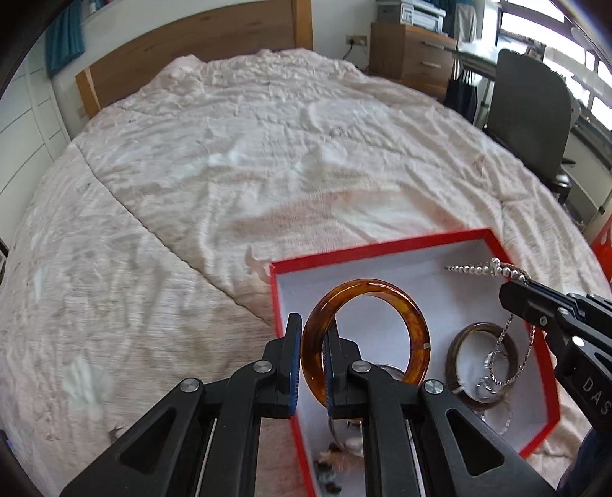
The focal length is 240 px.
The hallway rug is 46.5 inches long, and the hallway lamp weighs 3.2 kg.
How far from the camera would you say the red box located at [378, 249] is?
17.1 centimetres
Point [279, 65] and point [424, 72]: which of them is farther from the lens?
point [424, 72]
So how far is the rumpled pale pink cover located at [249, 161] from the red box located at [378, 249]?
23.1 centimetres
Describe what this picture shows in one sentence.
Black robot grippers work over a red-edged box of jewellery on a bed with a rumpled pale cover.
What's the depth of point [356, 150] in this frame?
31.7 centimetres
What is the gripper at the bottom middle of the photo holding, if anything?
A shiny amber-brown bangle
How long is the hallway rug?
46.5 inches
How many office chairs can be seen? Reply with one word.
One
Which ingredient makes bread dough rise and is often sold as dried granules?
Yeast
